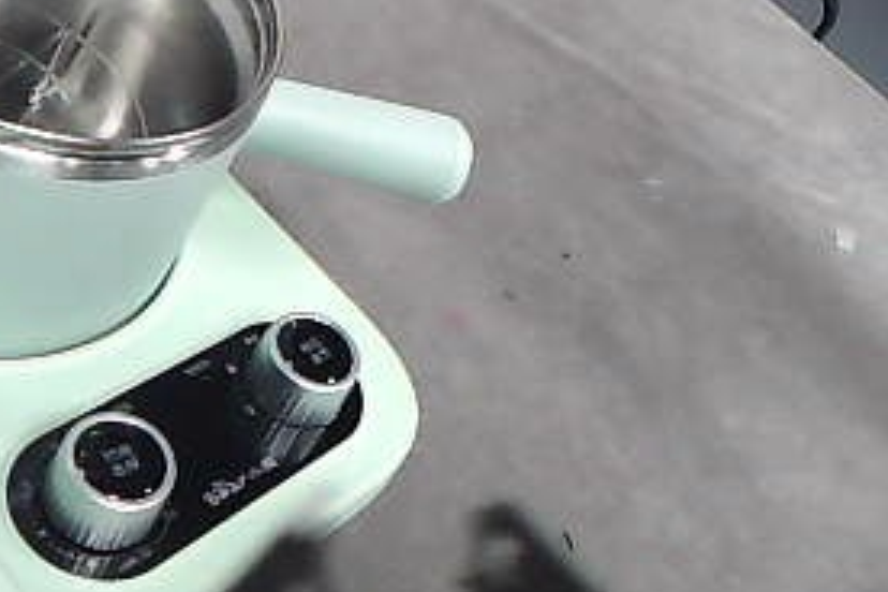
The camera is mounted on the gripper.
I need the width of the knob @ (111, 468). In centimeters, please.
Approx. 3.2 cm.
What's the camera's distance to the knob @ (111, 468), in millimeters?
Approx. 401 mm.
